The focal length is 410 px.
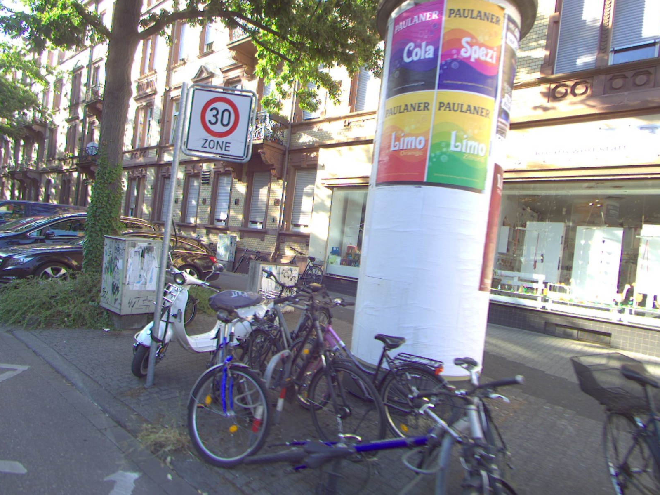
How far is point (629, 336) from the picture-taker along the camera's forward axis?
7.82 m

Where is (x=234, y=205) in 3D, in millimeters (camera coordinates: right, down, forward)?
(-3857, -1630, 16316)

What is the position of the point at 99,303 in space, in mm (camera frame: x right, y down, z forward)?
(-3479, 817, 6056)

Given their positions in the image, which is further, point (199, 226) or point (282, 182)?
point (199, 226)

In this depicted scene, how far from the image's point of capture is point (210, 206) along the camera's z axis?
17.3 metres

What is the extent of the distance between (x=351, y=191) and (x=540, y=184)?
536cm

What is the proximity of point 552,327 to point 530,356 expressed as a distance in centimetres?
247

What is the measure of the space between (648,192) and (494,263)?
6445 millimetres

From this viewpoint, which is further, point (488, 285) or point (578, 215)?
point (578, 215)

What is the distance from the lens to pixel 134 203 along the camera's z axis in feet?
71.0

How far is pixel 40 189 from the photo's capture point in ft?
106

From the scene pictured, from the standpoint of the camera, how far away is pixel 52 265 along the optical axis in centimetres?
788

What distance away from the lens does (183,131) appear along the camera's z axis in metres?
3.80

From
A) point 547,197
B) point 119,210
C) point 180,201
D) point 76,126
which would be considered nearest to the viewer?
point 119,210

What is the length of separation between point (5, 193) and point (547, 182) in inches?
1883

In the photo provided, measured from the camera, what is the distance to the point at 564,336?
857cm

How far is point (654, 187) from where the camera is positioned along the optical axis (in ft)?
29.0

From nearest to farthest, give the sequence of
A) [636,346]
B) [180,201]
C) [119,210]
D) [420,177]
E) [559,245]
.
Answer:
[420,177] → [119,210] → [636,346] → [559,245] → [180,201]

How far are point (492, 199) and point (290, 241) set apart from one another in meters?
10.5

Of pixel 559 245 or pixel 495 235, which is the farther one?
pixel 559 245

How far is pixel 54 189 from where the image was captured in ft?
98.8

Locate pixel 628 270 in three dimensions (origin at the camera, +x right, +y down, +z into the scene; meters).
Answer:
(9.69, 0.73, 13.42)

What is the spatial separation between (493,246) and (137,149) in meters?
21.9
